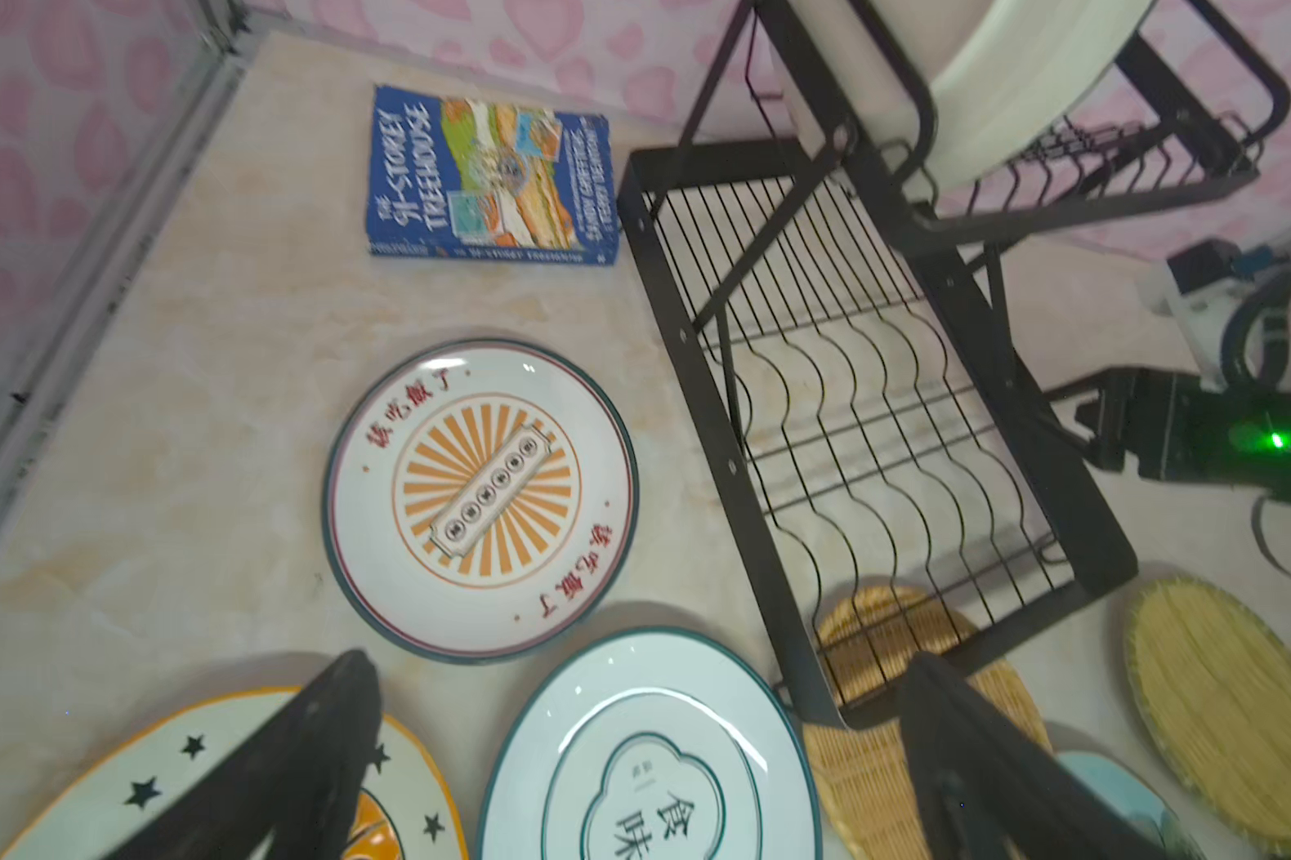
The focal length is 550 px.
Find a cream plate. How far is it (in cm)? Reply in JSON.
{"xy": [482, 446], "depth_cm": 38.5}
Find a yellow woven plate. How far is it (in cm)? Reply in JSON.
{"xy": [1234, 715], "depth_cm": 43.9}
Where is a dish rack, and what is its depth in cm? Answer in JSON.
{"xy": [895, 463], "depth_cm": 46.1}
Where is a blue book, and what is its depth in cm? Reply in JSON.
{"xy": [493, 180], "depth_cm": 45.1}
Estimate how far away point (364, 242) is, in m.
0.431
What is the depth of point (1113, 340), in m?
0.601
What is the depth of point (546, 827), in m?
0.314
